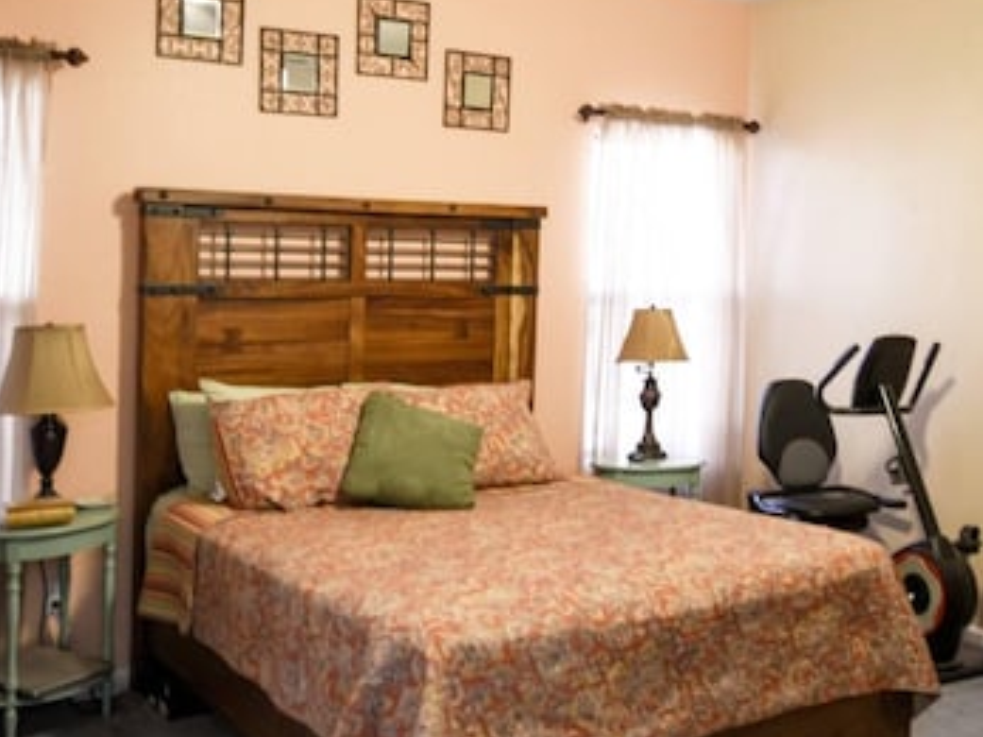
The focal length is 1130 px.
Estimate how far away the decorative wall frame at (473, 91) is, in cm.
469.5
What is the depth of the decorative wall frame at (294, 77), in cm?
424.6
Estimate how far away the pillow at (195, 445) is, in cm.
377.0
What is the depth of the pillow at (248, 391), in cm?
389.1
